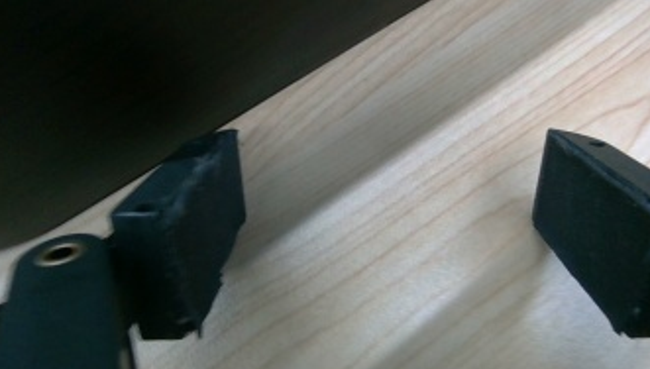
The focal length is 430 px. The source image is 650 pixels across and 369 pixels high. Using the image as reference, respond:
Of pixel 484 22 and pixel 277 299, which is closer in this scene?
pixel 277 299

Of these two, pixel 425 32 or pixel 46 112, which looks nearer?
pixel 46 112

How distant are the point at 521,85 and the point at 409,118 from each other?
0.110ft

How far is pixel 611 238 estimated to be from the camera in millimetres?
70

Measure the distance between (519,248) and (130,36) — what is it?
93 mm

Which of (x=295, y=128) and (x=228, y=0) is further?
(x=295, y=128)

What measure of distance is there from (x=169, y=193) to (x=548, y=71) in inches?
4.07

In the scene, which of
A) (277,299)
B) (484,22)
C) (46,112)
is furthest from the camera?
(484,22)

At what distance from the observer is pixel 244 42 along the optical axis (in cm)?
9.2

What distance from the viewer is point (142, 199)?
0.232ft

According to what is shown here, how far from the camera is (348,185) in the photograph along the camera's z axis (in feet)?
0.351

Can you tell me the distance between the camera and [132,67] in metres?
0.080

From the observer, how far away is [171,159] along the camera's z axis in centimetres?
8.4

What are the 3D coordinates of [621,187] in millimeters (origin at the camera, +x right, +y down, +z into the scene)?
(50, 1, 68)

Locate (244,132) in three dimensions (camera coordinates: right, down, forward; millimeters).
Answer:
(-21, -14, 113)

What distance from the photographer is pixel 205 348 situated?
97 millimetres

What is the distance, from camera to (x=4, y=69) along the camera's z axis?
66 mm

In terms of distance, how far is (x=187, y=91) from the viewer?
0.094m

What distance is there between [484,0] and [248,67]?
75 millimetres

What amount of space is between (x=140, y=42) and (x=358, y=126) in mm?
55

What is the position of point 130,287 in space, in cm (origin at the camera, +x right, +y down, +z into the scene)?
(-3.1, 1.6, 7.1)

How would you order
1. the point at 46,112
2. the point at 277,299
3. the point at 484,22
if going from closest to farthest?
the point at 46,112
the point at 277,299
the point at 484,22

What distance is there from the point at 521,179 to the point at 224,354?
82 millimetres
